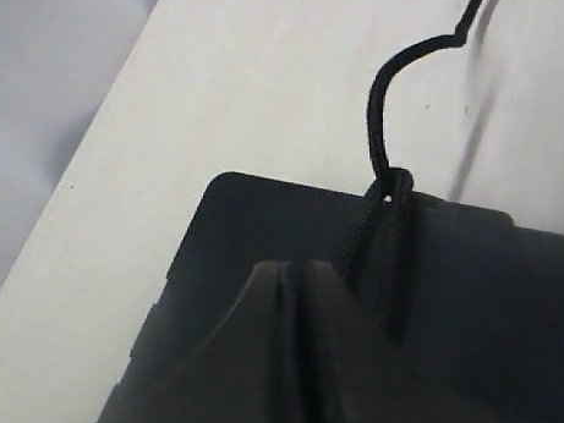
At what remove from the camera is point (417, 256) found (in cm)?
22.7

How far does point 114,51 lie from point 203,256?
0.310 m

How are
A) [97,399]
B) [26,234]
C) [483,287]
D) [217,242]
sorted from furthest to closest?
1. [26,234]
2. [97,399]
3. [217,242]
4. [483,287]

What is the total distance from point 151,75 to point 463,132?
28.4cm

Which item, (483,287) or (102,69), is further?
(102,69)

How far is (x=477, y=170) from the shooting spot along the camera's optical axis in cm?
30.0

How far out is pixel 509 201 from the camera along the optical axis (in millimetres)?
285

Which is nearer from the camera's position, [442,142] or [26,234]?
[442,142]

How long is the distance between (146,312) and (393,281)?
205 mm

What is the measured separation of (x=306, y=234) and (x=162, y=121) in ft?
0.786

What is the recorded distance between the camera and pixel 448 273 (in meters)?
0.218

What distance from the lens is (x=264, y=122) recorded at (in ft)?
1.312

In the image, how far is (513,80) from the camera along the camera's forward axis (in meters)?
0.311

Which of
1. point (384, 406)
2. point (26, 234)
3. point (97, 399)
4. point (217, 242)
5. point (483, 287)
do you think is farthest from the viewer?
point (26, 234)

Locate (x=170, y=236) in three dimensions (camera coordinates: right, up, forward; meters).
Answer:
(-0.073, -0.016, 0.401)

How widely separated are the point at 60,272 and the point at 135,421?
0.414 metres

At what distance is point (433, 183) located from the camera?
1.020 ft

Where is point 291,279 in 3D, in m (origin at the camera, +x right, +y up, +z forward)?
(0.002, -0.012, 0.106)

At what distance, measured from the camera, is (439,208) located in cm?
23.4

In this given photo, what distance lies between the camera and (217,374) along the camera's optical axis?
7.6 centimetres

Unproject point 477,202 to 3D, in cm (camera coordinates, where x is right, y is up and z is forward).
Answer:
(9.6, 0.5, 29.4)

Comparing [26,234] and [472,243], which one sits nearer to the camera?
[472,243]

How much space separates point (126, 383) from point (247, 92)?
21.9cm
